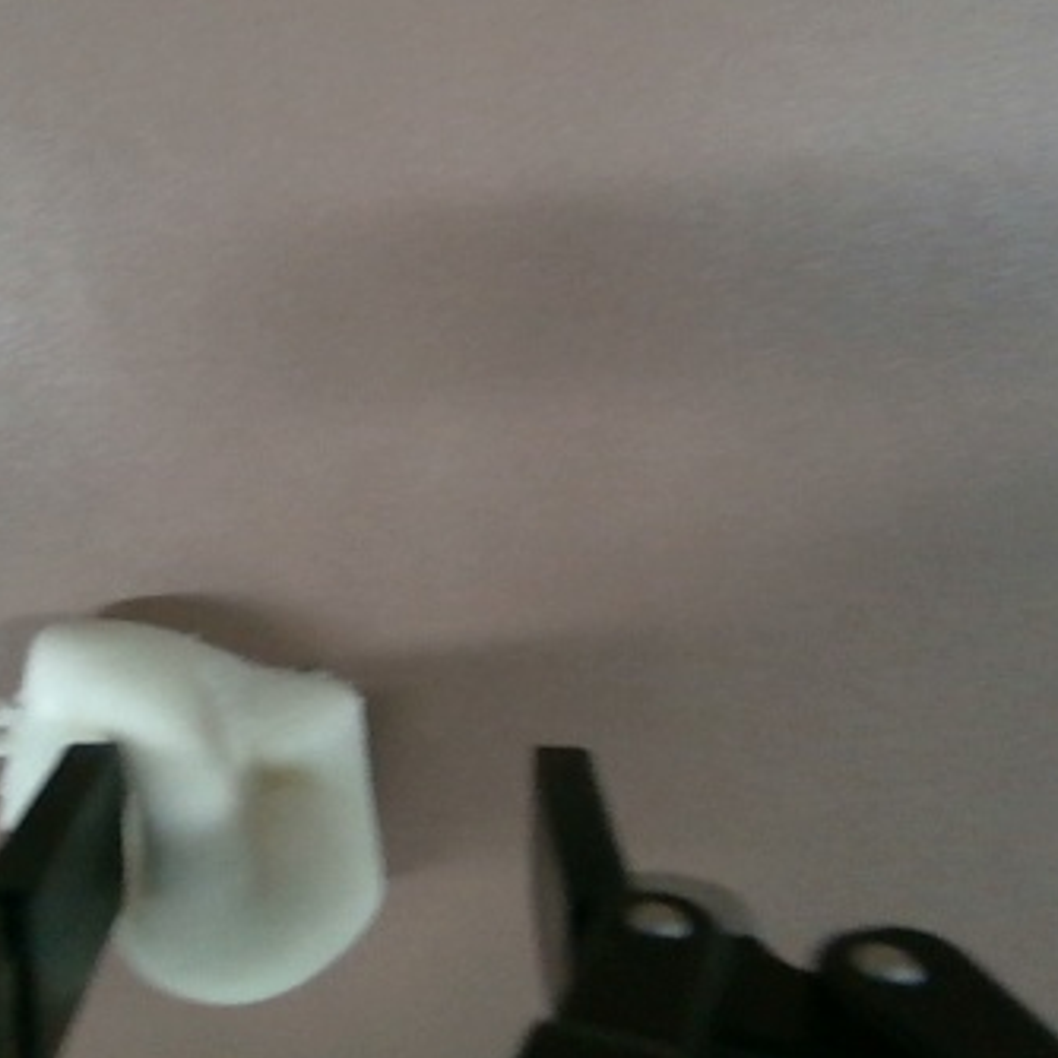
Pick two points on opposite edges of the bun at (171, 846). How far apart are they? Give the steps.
Real span ≈ 4.1 cm
Opposite edges: (135, 971), (228, 655)
Apparent span = √((228 - 135)² + (971 - 655)²) = 329 px
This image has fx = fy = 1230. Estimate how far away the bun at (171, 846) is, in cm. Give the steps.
Distance from the camera = focal length × real span / apparent span = 1230 × 4.1 / 329 = 15.3 cm
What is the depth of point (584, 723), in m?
0.183
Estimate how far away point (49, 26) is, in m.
0.174
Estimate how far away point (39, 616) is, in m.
0.179
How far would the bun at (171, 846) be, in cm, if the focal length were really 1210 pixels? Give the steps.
Distance from the camera = focal length × real span / apparent span = 1210 × 4.1 / 329 = 15.1 cm
